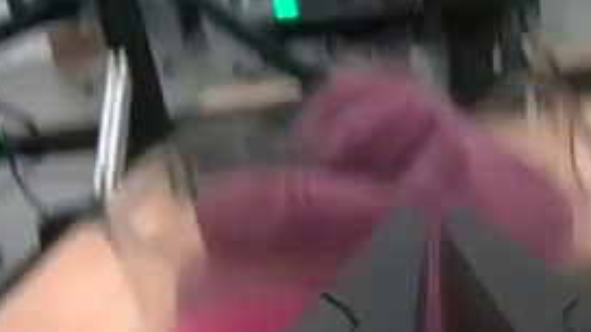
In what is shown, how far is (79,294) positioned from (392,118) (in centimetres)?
28.2

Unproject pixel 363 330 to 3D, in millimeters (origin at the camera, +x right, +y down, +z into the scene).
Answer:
(6, 15, 66)

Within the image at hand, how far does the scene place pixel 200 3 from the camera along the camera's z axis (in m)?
0.710

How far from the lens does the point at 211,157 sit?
0.653 metres

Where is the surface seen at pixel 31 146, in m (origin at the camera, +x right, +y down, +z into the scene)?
(-0.303, -0.025, 0.854)

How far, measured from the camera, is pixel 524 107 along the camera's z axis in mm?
686

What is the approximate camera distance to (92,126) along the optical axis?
845mm

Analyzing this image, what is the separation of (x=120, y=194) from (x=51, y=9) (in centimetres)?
39.7

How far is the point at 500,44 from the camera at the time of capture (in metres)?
0.695

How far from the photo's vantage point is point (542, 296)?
0.238 feet

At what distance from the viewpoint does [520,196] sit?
374 millimetres

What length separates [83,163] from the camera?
81.6 centimetres

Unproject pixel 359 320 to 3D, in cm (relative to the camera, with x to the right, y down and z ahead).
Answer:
(0.6, 1.4, 6.8)

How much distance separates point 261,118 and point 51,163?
32.0 centimetres

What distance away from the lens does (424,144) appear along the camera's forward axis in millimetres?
382
